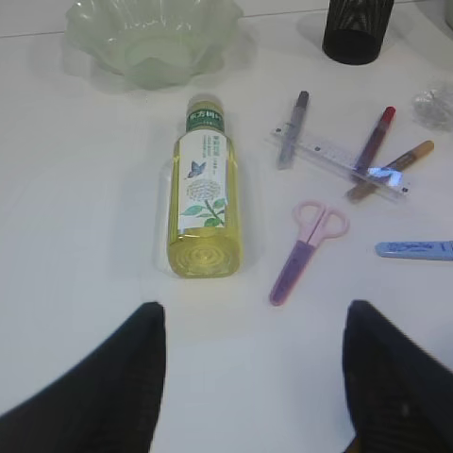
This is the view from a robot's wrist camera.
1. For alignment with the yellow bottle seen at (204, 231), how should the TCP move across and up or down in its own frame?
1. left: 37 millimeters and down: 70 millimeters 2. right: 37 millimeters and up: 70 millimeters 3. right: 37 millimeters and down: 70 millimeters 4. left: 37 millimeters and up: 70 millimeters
1.
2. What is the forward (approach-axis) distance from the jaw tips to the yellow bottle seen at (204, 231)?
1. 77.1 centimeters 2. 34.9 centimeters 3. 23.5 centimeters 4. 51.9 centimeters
3.
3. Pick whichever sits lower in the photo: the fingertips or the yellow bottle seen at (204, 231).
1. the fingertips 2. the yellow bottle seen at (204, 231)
1.
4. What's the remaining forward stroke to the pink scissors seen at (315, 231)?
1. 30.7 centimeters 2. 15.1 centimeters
1.
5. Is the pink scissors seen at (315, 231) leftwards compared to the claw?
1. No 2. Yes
1.
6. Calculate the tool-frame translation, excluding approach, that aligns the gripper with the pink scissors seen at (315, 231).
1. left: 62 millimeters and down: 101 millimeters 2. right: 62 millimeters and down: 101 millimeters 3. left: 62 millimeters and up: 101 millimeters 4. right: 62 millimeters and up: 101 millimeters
2.
